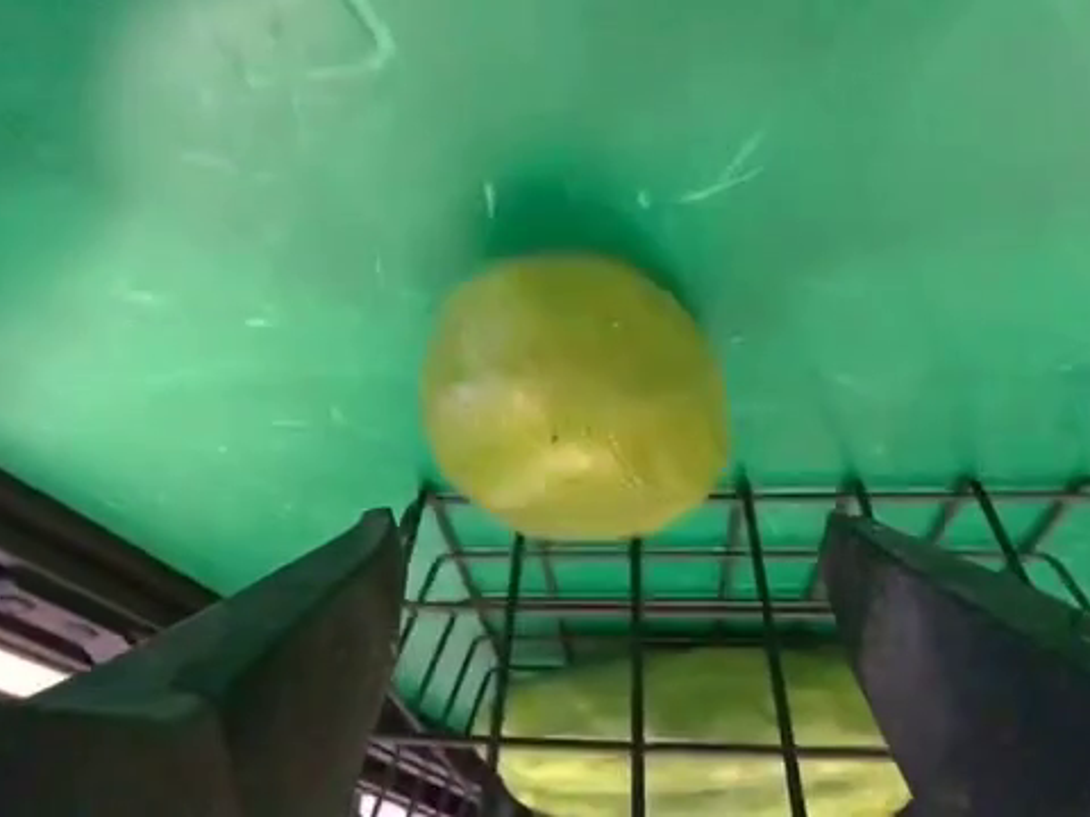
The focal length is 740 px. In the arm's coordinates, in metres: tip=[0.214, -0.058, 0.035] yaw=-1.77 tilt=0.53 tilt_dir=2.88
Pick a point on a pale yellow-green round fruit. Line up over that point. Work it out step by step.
Pale yellow-green round fruit: pixel (573, 398)
Where the gripper would land: (618, 489)
Error right in the image ≈ -0.008 m
Error up in the image ≈ 0.015 m
Image right, in the arm's axes = (cos(yaw), sin(yaw)) = (cos(-1.77), sin(-1.77)) = (-0.198, -0.980)
Image up, in the arm's axes = (-sin(yaw), cos(yaw)) = (0.980, -0.198)
Move = error right · image right + error up · image up = -0.008 · (-0.198, -0.980) + 0.015 · (0.980, -0.198) = (0.016, 0.005) m
Goal = tip + move = (0.214, -0.058) + (0.016, 0.005) = (0.230, -0.053) m
Distance to move = √(0.016² + 0.005²) = 0.017 m
Lined up already (within 0.02 m)? 0.017 < 0.02, so yes
